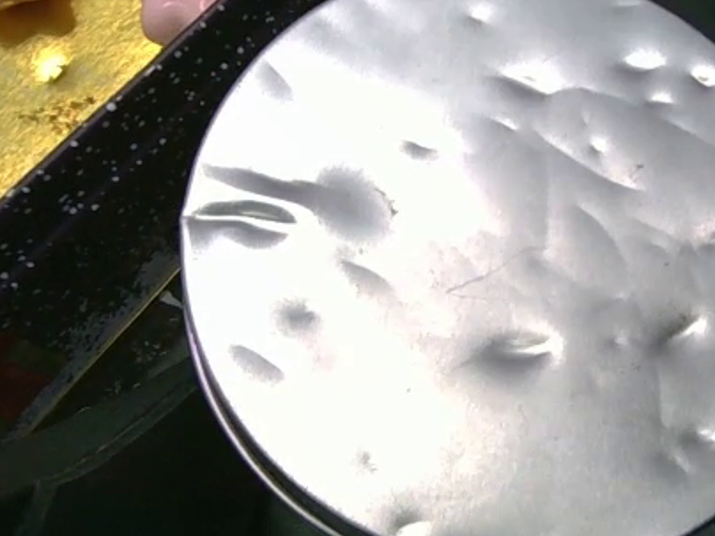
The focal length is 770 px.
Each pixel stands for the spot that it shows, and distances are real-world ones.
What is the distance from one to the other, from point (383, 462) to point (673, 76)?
63 millimetres

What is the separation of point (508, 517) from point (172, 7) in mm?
128

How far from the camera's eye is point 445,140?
96 mm

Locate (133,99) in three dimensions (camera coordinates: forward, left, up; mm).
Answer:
(117, 31, 24)

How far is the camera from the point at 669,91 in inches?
3.81

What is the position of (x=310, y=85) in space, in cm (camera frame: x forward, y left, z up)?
(10.0, 0.6, 2.3)

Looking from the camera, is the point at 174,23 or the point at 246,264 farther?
the point at 174,23

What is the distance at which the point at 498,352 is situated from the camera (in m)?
0.09

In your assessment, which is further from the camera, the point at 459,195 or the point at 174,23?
the point at 174,23

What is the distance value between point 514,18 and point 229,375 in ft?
0.19

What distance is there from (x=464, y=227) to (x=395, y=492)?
32mm

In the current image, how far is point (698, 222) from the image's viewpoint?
90mm

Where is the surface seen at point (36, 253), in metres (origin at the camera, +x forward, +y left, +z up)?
(0.121, 0.046, 0.002)

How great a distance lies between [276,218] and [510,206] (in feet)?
0.09

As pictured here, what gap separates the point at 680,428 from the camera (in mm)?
83

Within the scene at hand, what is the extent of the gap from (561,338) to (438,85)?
0.04m

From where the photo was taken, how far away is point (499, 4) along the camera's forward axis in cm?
10.2

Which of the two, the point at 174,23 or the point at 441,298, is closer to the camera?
the point at 441,298

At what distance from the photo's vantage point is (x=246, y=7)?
0.405 ft

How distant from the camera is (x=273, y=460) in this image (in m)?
0.09

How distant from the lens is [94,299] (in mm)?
143
